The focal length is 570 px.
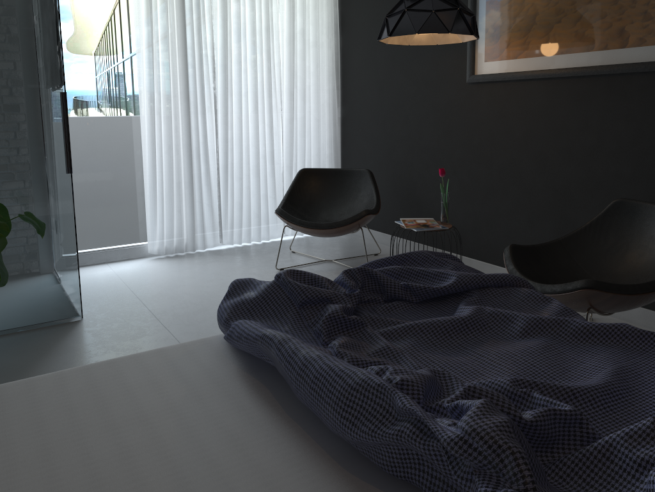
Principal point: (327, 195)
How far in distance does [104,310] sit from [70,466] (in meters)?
2.32

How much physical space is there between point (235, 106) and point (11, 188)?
2142 millimetres

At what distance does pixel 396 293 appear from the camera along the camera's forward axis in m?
1.80

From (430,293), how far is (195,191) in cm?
324

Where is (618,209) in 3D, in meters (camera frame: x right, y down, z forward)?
(1.52, 0.07, 2.94)

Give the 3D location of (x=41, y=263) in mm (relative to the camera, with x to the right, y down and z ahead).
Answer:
(-1546, 368, 3059)

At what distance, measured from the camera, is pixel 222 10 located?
455 cm

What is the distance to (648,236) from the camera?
110 inches

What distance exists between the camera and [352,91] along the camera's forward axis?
5117 mm

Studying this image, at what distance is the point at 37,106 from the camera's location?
9.70ft

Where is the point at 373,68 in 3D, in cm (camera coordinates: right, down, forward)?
(39, -109, 483)

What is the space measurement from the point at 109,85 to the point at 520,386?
12.8 feet

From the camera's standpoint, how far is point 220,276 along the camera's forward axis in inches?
158

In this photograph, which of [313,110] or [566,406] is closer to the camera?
[566,406]

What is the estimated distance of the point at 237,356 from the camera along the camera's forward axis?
5.52 feet

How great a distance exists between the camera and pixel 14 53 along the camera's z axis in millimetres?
2873

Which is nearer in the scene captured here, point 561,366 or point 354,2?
point 561,366

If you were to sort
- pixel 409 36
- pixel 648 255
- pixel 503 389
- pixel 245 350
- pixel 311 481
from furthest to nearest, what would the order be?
1. pixel 409 36
2. pixel 648 255
3. pixel 245 350
4. pixel 503 389
5. pixel 311 481

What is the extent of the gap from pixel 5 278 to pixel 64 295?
0.84m

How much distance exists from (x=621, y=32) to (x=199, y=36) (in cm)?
300

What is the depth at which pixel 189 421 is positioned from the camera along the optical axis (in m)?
1.33

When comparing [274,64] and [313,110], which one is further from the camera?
[313,110]

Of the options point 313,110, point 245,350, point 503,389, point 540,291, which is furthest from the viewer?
point 313,110
